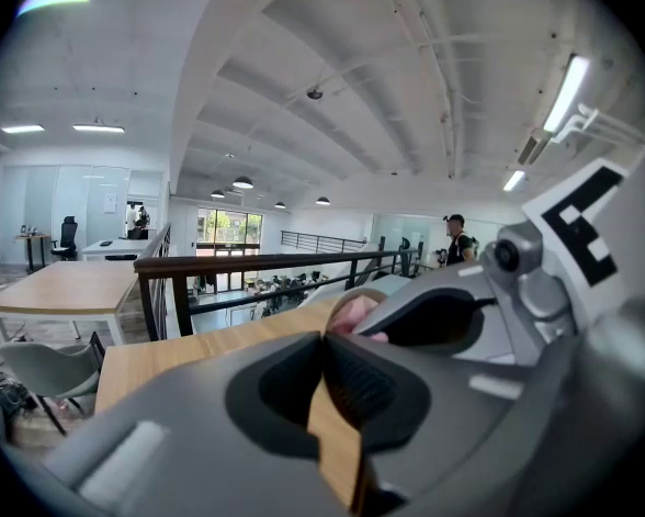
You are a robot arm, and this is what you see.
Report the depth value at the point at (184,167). 4.83 meters.
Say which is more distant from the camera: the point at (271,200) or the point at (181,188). The point at (271,200).
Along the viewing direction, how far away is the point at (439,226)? 5.14 meters.
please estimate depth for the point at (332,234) 7.13 meters.
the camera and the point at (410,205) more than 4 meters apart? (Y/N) Y.
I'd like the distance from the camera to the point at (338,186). 6.68 meters.
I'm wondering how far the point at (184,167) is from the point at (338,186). 6.40 meters.
